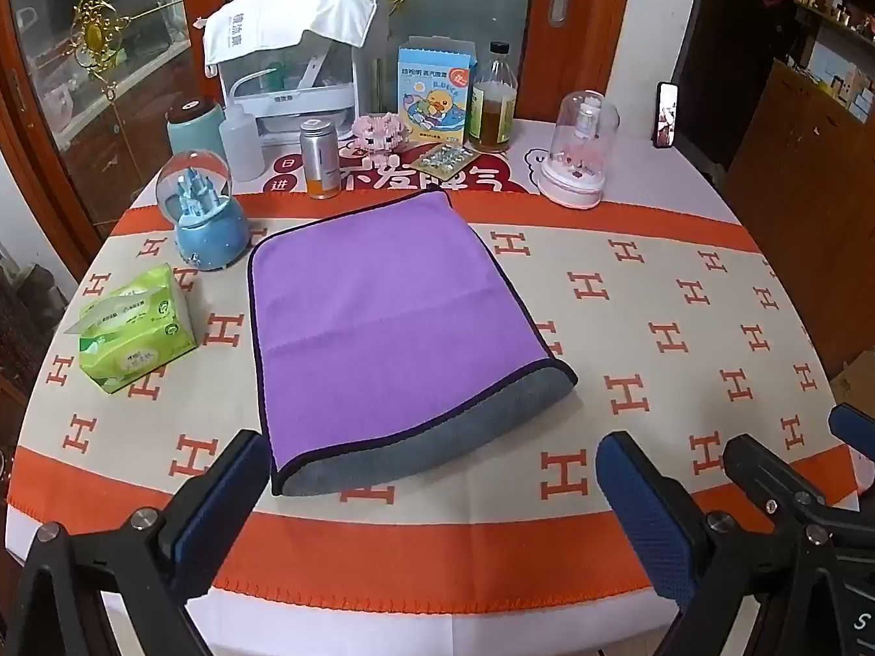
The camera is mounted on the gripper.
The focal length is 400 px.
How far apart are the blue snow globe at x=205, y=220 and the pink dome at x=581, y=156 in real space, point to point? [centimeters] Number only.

51.3

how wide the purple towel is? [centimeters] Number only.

29.4

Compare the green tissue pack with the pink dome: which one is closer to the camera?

green tissue pack

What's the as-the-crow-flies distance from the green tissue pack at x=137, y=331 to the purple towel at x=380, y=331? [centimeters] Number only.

26.1

